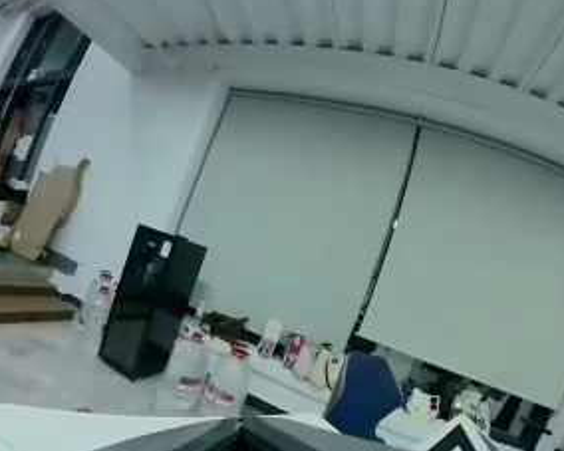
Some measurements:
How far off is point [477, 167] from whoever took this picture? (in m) 2.328 m
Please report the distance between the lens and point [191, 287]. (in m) 2.160 m
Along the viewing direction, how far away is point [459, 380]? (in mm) 2030 mm
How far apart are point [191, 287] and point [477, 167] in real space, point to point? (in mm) 2490 mm
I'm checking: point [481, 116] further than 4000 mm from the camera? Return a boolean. False
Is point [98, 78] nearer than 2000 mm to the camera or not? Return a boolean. False
